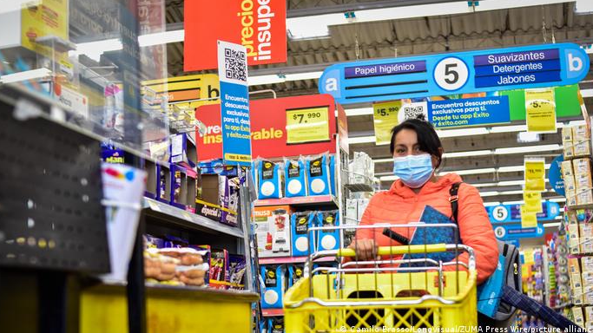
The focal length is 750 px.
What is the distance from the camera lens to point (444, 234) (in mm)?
3036

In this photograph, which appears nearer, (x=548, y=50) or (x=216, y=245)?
(x=216, y=245)

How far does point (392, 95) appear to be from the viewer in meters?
9.75

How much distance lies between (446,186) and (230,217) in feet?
8.39

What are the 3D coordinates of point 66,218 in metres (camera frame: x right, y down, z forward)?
(-0.44, 0.10, 1.44)

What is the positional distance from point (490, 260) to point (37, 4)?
73.0 inches

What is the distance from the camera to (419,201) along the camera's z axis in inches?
126

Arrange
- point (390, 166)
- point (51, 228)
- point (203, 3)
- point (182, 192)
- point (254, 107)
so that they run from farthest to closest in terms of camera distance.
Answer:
point (390, 166) > point (254, 107) > point (203, 3) > point (182, 192) > point (51, 228)

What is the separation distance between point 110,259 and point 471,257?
151 centimetres

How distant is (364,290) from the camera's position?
290 centimetres

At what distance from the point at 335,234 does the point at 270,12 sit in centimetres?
238

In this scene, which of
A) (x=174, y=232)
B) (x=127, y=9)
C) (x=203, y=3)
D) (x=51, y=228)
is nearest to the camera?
(x=51, y=228)

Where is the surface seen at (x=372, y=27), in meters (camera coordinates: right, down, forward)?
(1.47, -2.72, 14.71)

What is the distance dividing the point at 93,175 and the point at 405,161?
194 centimetres

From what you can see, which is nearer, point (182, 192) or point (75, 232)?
point (75, 232)

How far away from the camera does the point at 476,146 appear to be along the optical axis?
76.4 ft

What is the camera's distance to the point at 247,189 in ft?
19.2

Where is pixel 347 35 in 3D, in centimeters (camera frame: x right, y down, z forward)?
(103, -263, 1517)

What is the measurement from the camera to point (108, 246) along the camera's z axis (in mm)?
1526

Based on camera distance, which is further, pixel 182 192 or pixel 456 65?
pixel 456 65

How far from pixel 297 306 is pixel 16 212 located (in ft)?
4.08

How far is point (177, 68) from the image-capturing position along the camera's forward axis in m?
16.1

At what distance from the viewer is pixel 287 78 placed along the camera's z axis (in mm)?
13530
